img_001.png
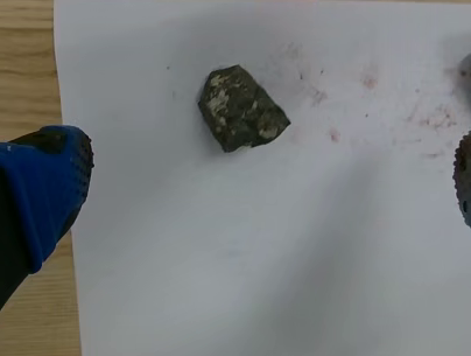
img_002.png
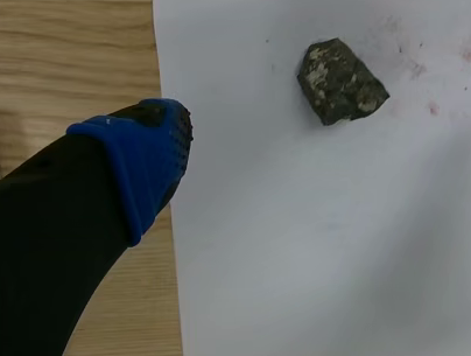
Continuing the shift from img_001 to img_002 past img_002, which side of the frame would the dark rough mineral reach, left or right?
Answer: right
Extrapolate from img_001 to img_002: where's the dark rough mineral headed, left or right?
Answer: right
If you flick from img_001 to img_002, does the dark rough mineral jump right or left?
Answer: right
